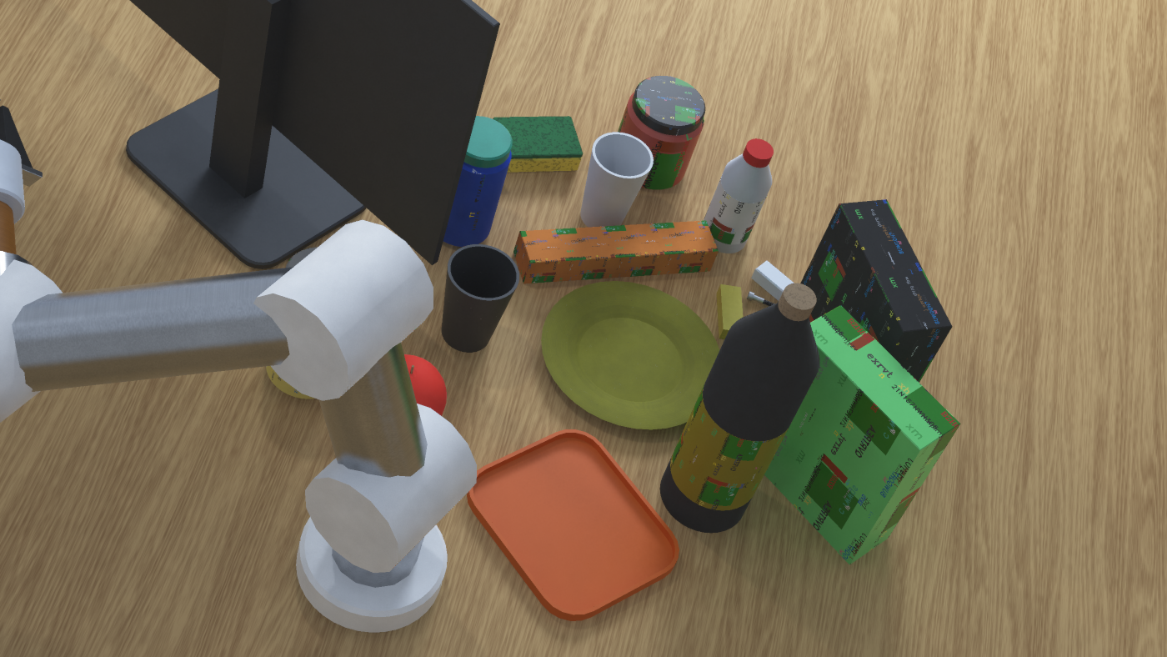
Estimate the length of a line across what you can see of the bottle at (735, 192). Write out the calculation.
Physical size ≈ 5.1 cm
Edge pixels: (718, 185), (762, 205)
Size in pixels = √((762 - 718)² + (205 - 185)²) = 48 px
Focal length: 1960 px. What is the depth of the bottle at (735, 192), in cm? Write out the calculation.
Distance = focal length · physical size / size in pixels = 1960 · 5.1 / 48 = 208.2 cm
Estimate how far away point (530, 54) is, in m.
2.281
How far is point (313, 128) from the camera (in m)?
1.930
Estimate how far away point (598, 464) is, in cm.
192.8
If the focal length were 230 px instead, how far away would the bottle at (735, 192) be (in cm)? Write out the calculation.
Distance = focal length · physical size / size in pixels = 230 · 5.1 / 48 = 24.4 cm
